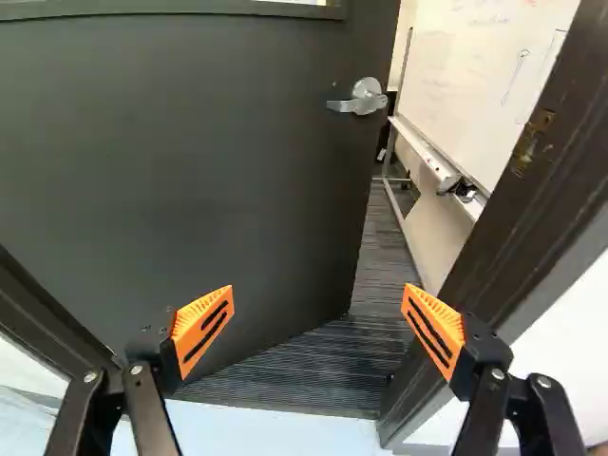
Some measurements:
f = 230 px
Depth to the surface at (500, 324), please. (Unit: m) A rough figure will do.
0.30 m
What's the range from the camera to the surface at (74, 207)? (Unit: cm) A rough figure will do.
44 cm
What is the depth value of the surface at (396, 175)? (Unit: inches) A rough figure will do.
89 in
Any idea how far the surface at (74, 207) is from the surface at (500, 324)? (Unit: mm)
759 mm
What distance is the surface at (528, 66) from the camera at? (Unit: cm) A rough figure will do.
63 cm
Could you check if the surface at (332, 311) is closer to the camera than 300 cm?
Yep
